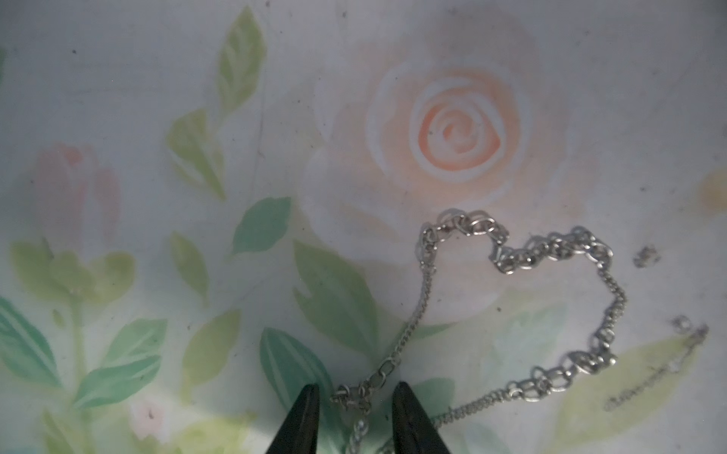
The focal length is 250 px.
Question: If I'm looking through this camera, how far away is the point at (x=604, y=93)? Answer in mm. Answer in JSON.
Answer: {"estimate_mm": 80}

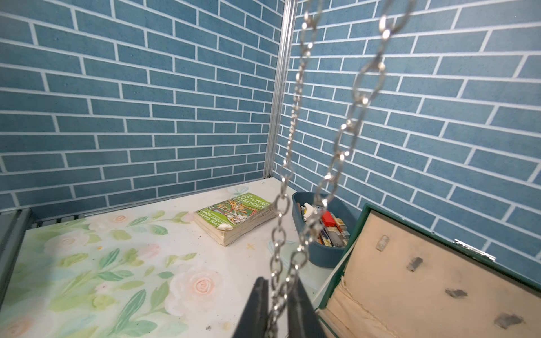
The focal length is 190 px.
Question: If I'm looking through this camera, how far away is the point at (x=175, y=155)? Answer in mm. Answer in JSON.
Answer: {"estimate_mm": 627}

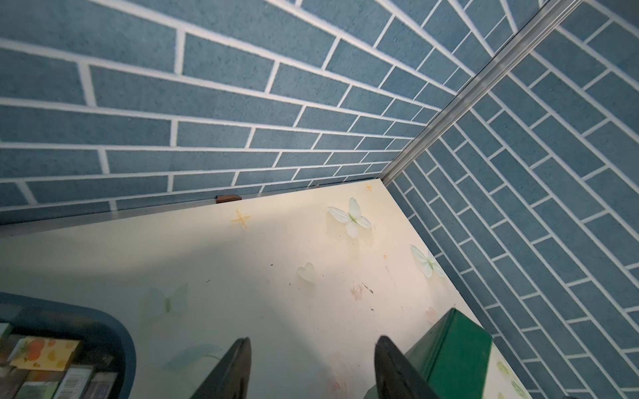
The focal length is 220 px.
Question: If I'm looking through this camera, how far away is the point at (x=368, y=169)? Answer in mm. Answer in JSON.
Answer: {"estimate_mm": 594}

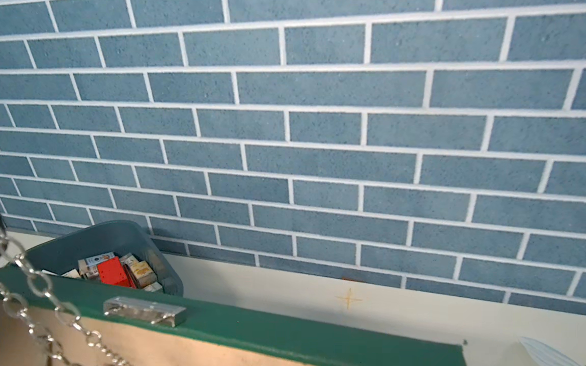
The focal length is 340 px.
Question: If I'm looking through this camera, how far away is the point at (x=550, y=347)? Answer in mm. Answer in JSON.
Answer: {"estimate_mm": 355}

